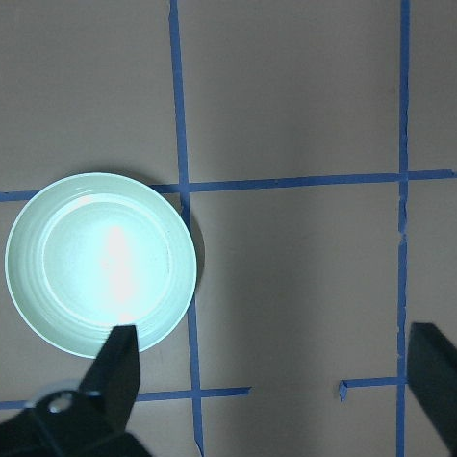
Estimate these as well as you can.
Which way should I jog the tool to line it up with the pale green plate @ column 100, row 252, left or right?
Looks like left.
How far away along the pointing direction is the pale green plate from the gripper fingertips, in millimeters?
315mm in the pointing direction.
